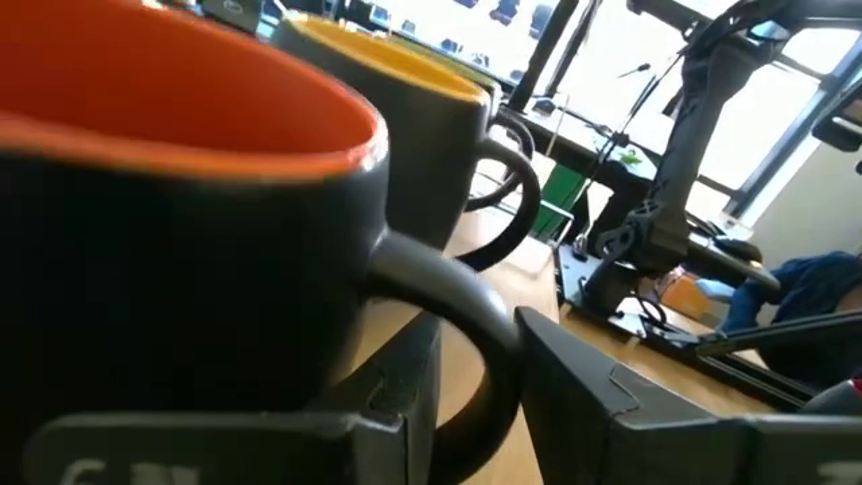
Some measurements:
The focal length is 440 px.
sideways alignment to the black mug @ (433, 105) - left: 1.1 cm
Up/down (gripper camera) from the gripper axis to the black mug @ (433, 105) - up
the black mug @ (433, 105) distance from viewpoint - 15.0 cm
